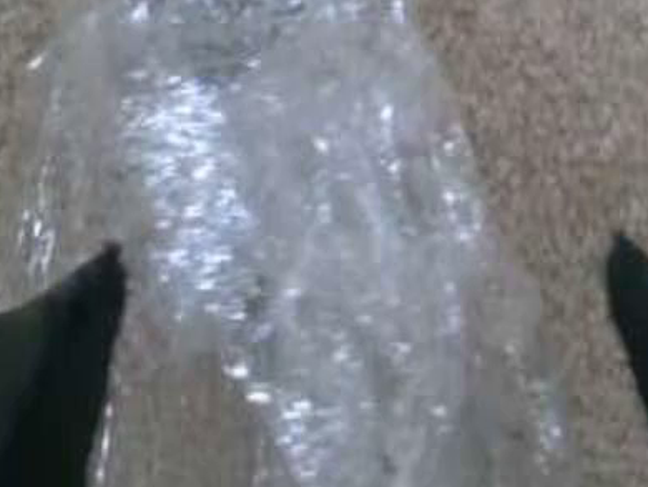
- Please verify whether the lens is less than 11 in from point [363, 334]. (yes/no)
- Yes
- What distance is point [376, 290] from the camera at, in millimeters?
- 165 mm
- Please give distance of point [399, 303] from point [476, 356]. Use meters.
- 0.019 m
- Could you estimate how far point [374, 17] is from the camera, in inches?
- 7.4 in
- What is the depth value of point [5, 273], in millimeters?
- 173 mm
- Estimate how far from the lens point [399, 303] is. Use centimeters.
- 16.6 cm
